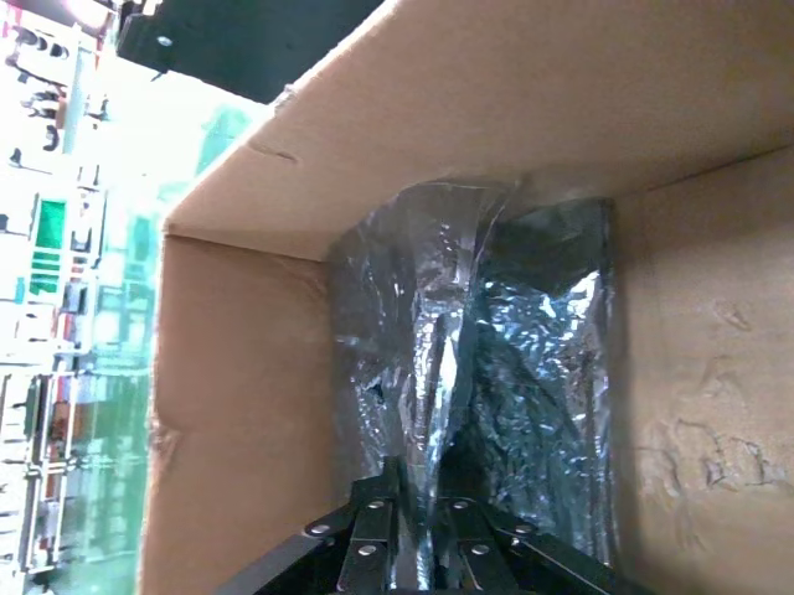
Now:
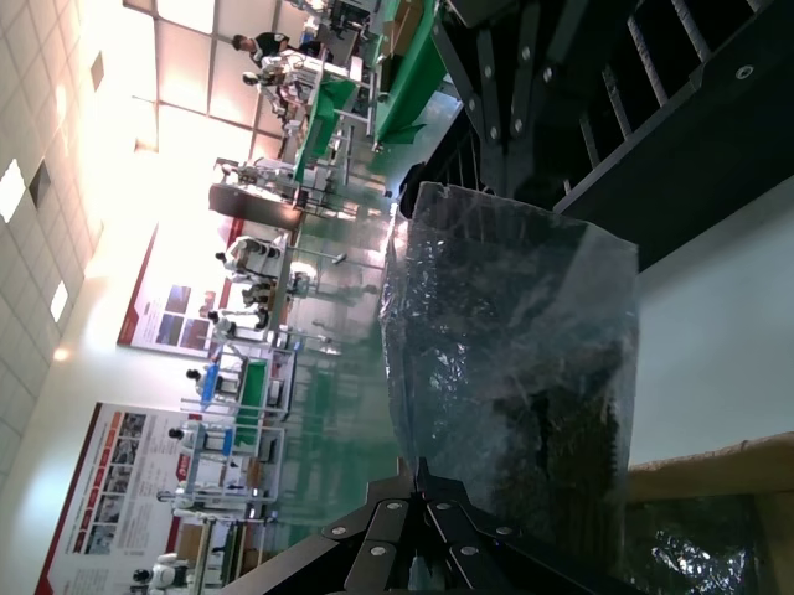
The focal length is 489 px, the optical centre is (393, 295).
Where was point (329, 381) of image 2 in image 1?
[145, 221]
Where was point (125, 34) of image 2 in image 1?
out of view
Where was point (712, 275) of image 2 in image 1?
out of view
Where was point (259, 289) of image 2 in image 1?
[42, 99]
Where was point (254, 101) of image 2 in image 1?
out of view
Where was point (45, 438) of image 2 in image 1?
out of view
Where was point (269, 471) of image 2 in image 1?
[79, 322]
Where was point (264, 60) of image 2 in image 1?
out of view
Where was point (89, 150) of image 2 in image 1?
out of view
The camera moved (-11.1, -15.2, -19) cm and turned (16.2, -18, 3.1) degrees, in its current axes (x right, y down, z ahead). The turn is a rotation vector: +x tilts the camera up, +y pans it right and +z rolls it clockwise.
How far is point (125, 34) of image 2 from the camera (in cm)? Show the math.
Same point in image 1: out of view, so can't triangulate
Depth ≈ 691.2 cm
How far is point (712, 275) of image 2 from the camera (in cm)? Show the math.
Same point in image 1: out of view, so can't triangulate
Depth ≈ 45.3 cm
